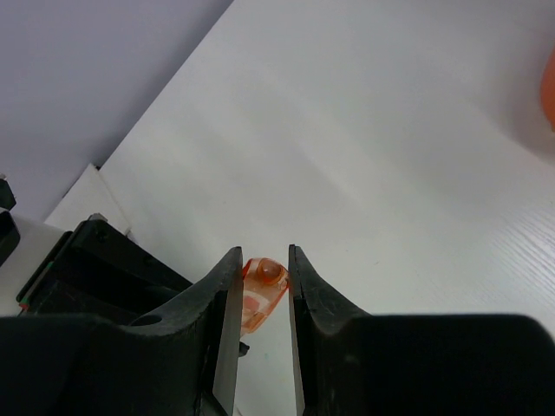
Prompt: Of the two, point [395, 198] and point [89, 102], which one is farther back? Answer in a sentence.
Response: In this photo, of point [395, 198] and point [89, 102], the more distant one is point [89, 102].

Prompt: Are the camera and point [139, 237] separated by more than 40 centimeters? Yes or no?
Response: Yes

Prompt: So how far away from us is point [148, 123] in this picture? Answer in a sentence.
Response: Point [148, 123] is at a depth of 60.1 centimeters.

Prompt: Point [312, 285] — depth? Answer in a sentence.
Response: The distance between the camera and point [312, 285] comes out to 9.8 centimeters.

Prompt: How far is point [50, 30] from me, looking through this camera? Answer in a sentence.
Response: Looking through the camera, point [50, 30] is about 46.9 centimeters away.

